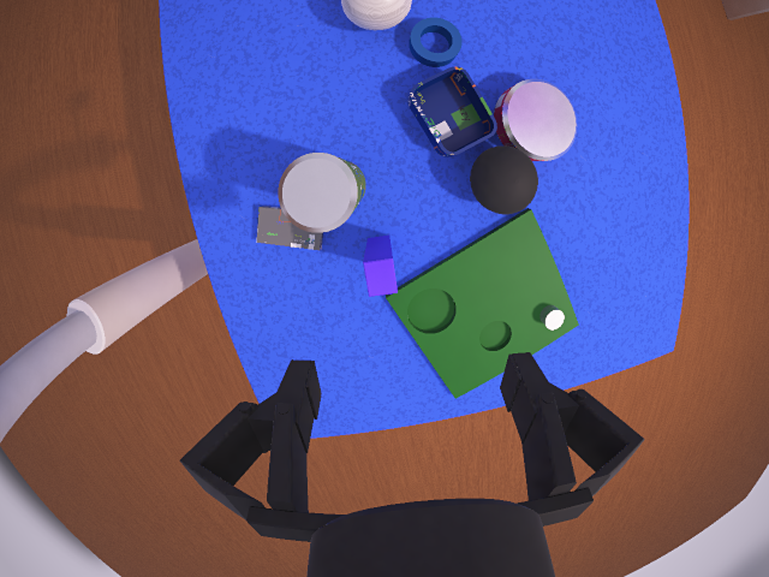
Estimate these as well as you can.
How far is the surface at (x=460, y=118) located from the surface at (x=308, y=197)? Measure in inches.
7.7
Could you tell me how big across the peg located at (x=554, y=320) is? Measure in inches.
1.0
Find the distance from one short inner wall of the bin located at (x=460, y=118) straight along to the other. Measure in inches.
2.8
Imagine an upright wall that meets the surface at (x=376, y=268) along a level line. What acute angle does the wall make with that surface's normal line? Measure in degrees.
1
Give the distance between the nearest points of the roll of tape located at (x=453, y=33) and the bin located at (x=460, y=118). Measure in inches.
0.4
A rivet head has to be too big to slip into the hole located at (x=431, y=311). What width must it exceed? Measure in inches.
2.1
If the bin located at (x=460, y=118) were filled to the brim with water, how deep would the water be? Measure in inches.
1.2
